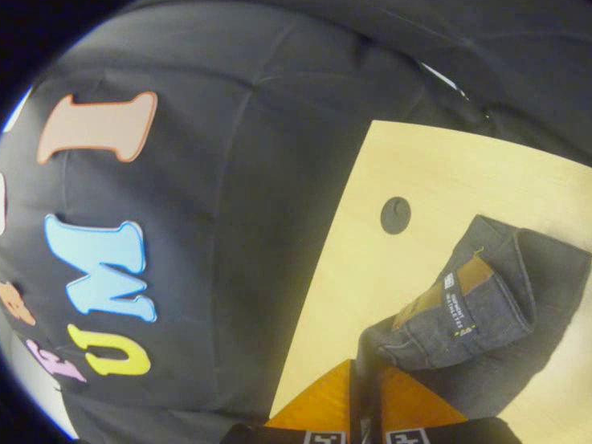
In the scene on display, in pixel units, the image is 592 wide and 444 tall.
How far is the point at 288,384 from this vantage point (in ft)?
2.033

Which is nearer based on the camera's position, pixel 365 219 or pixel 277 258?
pixel 365 219

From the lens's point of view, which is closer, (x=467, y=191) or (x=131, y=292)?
(x=467, y=191)

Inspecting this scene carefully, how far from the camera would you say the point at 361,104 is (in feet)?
1.755

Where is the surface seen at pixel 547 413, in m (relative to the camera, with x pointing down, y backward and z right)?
(0.203, -0.096, 0.238)

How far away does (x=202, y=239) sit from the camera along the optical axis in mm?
569

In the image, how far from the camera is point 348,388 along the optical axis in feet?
0.303

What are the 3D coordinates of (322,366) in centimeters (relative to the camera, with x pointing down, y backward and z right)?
(34.3, -48.2, 4.4)

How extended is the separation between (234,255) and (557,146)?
0.830 metres

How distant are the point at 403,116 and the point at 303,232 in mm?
412

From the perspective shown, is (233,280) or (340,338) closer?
(340,338)

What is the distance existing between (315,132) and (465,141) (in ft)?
1.067

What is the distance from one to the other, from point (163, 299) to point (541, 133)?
1030mm

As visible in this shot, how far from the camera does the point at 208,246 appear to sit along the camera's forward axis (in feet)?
1.903

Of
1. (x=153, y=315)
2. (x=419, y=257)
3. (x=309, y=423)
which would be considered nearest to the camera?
(x=309, y=423)

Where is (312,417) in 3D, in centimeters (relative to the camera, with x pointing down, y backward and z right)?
(7.9, -7.1, 0.1)

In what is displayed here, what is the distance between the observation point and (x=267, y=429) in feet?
0.198

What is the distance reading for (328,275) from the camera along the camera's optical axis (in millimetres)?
506

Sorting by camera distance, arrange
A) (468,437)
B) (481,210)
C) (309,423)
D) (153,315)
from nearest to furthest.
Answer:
1. (468,437)
2. (309,423)
3. (481,210)
4. (153,315)

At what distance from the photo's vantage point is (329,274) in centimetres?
50.3

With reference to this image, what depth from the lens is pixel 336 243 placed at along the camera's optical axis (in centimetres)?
49.4

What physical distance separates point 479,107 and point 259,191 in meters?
0.588

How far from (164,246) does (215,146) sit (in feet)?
0.855
